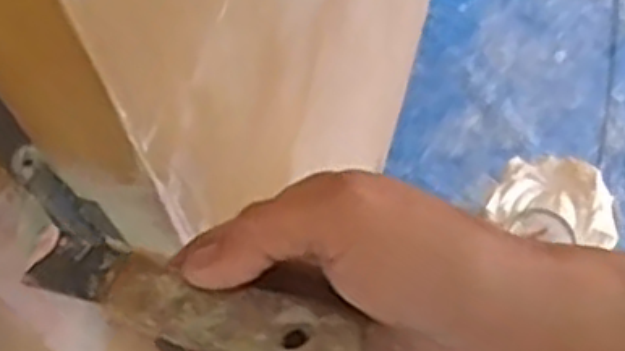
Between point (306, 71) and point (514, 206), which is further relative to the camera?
point (514, 206)

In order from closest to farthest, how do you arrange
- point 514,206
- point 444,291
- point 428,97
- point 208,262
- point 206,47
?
point 444,291
point 208,262
point 206,47
point 514,206
point 428,97

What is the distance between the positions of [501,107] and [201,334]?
52.91 inches

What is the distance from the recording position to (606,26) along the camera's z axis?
1.66 meters

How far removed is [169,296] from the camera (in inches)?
12.74

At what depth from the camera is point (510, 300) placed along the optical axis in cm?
30.0

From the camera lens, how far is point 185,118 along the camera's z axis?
38.9cm

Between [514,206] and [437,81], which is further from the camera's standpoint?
[437,81]

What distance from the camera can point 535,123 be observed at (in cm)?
159.7

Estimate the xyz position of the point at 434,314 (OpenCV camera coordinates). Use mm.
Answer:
(38, 43, 300)

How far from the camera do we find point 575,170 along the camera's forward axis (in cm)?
131.1

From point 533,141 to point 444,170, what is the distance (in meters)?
0.16

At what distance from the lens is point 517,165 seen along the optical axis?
1.33 metres

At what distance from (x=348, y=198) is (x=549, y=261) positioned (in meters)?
0.07

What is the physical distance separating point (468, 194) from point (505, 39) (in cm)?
29.1

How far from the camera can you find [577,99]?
1.61 m

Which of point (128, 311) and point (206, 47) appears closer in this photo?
point (128, 311)

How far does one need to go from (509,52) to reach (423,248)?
139.3 centimetres

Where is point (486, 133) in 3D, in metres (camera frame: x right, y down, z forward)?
(0.285, -0.069, 1.581)

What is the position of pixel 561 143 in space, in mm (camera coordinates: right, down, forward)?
(410, -53, 1585)

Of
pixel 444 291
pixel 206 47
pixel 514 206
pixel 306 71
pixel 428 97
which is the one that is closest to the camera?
pixel 444 291

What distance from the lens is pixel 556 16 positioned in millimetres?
1676

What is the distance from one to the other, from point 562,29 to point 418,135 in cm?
33.2
